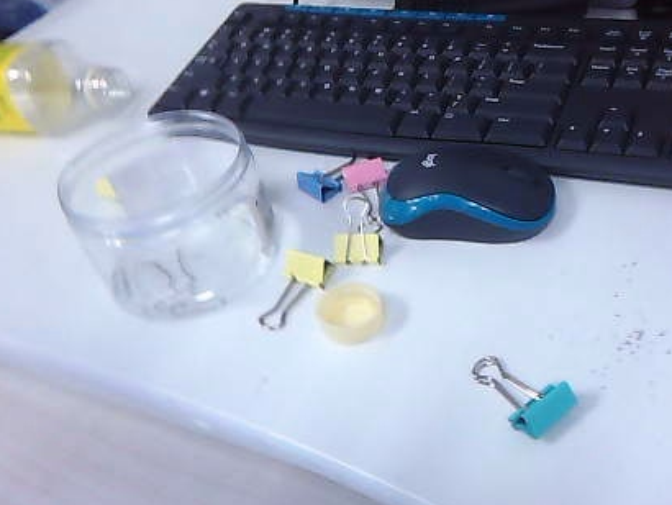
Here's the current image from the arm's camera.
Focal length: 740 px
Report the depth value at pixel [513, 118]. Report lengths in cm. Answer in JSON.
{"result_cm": 44.3}
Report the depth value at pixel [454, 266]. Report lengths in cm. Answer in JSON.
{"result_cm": 39.2}
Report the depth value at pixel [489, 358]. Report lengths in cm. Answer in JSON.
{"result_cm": 33.9}
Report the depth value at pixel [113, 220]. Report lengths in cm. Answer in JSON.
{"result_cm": 37.0}
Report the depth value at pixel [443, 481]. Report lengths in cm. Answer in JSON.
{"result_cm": 30.1}
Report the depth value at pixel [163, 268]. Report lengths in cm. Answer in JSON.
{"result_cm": 39.9}
